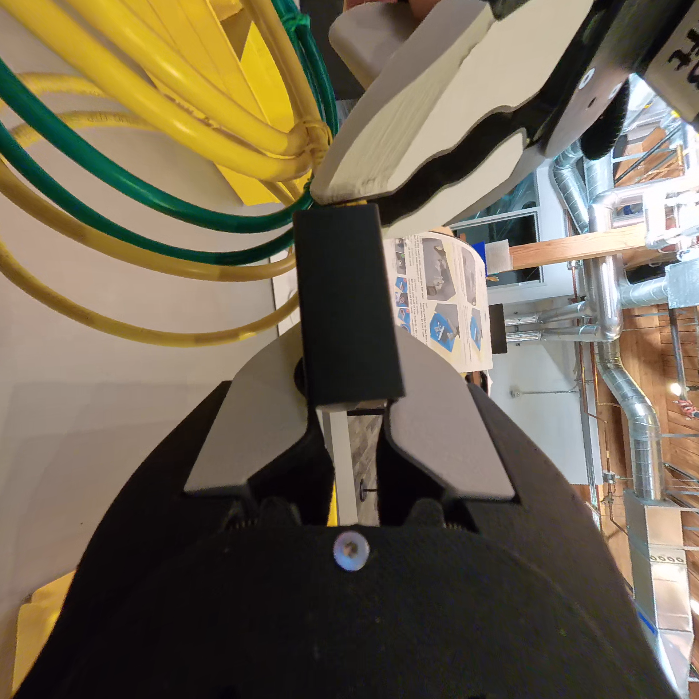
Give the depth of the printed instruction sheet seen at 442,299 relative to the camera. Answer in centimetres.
approximately 58.3 cm
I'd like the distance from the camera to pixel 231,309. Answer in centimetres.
approximately 39.5 cm
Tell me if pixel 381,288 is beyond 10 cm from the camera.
no
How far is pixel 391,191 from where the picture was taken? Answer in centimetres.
approximately 8.8 cm
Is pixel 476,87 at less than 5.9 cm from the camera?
no
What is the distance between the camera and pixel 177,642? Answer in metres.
approximately 0.040 m
